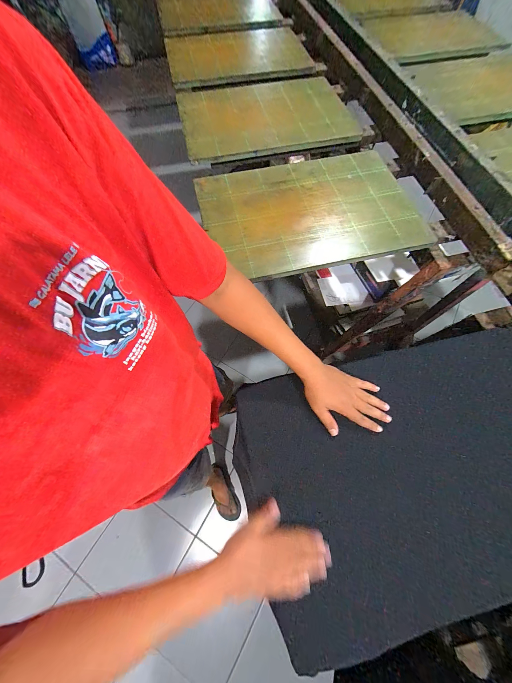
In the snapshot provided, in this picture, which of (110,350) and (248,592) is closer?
(110,350)

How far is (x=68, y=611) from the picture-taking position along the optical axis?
0.252 m

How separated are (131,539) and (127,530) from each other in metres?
0.053

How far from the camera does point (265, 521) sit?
35.2 centimetres

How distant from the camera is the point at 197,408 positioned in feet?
1.138

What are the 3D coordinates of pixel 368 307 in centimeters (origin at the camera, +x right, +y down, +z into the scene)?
(55.9, -17.1, 110.8)

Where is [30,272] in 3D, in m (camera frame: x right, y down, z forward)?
(-0.145, -0.044, 0.143)

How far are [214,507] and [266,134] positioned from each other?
1599mm

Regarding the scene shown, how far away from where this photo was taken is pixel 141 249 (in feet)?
0.743

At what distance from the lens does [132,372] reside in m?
0.228

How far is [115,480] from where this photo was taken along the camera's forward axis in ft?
0.792

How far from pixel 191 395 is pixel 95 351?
0.168 m

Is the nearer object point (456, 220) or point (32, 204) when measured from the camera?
point (32, 204)

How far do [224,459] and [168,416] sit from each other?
3.528ft

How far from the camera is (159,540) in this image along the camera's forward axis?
1.115 meters

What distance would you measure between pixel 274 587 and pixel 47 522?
0.319m

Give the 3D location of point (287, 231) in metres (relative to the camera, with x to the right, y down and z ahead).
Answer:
(0.085, -0.301, 0.612)

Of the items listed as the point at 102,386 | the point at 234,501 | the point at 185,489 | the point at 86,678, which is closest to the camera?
the point at 102,386

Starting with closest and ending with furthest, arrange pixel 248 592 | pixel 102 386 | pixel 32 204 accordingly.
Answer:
pixel 32 204, pixel 102 386, pixel 248 592

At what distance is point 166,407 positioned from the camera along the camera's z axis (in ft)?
0.896

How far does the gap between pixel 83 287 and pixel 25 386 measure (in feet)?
0.251

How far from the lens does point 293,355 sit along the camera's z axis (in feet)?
1.329

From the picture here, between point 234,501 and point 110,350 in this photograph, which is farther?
point 234,501
